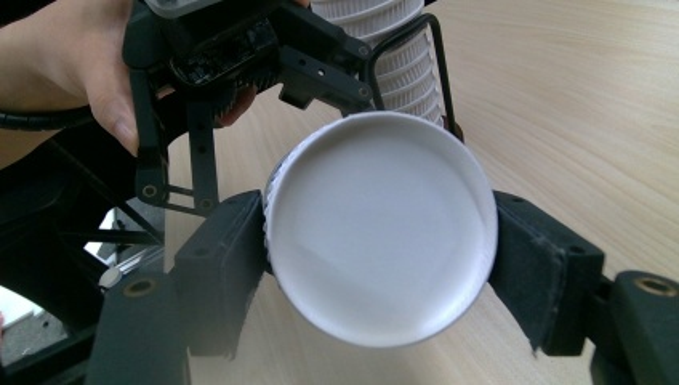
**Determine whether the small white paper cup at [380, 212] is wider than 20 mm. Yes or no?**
Yes

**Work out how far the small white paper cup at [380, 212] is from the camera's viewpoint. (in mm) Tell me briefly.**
Depth: 84 mm.

